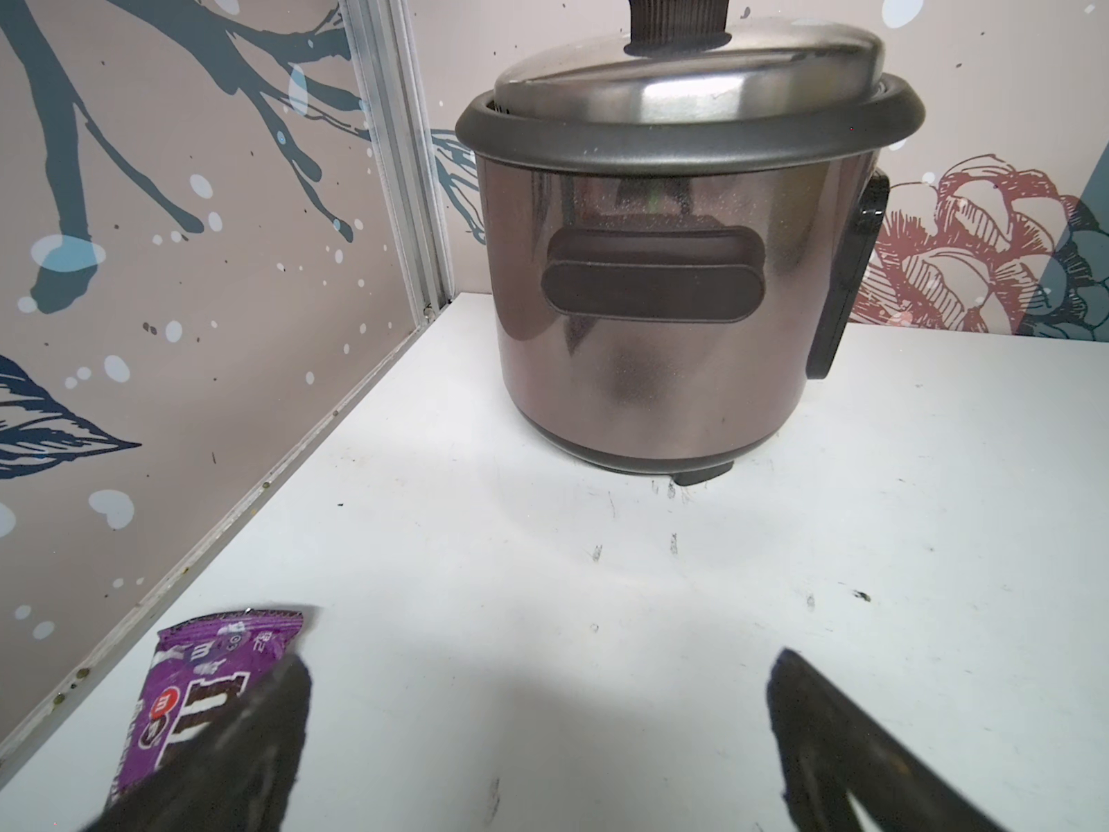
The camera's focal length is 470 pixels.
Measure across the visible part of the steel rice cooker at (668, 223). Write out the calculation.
Real size ≈ 19.1 cm
Opposite edges: (474, 150), (855, 294)
Apparent size = √((855 − 474)² + (294 − 150)²) = 407 px
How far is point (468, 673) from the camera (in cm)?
20.1
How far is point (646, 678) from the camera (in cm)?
19.5
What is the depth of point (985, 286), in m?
0.391
